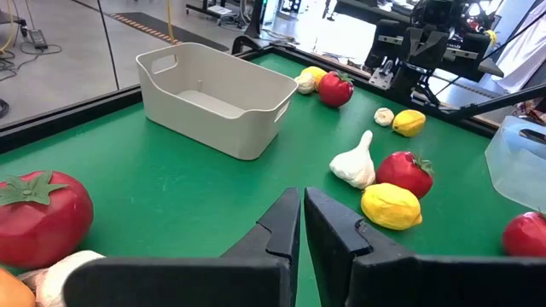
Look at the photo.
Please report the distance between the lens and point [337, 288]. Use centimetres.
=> 7 cm
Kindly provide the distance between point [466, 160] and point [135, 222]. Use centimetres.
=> 57 cm
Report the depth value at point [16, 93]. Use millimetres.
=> 1769 mm
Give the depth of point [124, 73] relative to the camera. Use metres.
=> 2.33 m
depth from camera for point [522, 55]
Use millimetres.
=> 3234 mm
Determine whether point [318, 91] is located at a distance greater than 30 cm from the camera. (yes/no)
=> Yes
